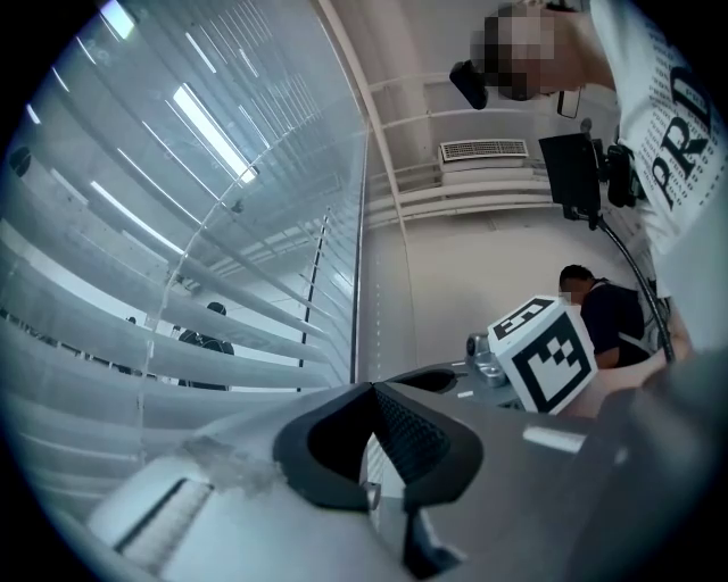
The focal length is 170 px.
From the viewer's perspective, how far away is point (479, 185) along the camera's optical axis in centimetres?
133.0

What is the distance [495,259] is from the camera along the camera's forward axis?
1.52 metres

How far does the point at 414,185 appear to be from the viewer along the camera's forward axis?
173.3cm

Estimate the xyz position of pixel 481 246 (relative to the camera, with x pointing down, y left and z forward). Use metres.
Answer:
(-0.501, -1.266, 1.625)

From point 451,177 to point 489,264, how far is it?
3.102 feet

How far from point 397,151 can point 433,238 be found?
1.07 m

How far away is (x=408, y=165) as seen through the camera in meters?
1.68

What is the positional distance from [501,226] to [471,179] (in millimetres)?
716

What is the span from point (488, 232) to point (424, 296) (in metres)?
1.11

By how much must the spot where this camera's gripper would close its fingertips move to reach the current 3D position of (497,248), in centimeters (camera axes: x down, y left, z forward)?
(-52.7, -142.4, 144.8)

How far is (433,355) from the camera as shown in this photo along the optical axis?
1371mm

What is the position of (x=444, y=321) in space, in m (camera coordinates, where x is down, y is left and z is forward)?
(0.264, -0.713, 1.458)

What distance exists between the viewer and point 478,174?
4.285ft

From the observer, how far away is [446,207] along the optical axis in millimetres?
1521

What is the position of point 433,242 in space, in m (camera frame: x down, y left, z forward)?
(-0.559, -0.776, 1.821)

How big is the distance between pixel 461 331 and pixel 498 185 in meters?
1.49

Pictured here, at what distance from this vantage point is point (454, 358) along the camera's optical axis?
4.290 ft

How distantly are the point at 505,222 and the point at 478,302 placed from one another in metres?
1.16

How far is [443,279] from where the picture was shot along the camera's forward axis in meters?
1.62

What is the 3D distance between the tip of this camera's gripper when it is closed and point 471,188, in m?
1.93
